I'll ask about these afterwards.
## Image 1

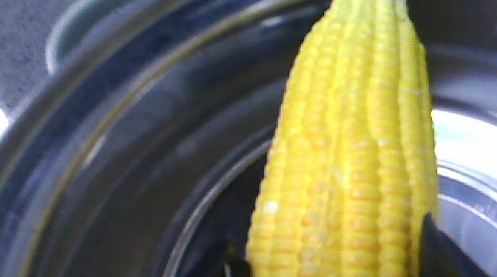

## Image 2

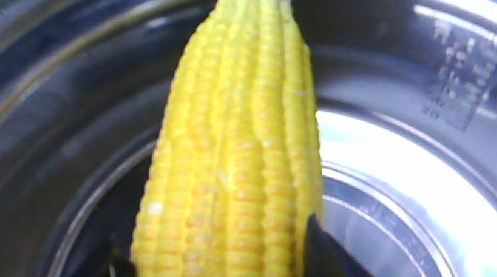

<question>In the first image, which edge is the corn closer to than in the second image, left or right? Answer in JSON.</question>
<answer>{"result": "right"}</answer>
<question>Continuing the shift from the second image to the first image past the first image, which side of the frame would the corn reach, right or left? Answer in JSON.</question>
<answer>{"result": "right"}</answer>
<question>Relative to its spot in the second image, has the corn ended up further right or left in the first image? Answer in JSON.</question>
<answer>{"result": "right"}</answer>
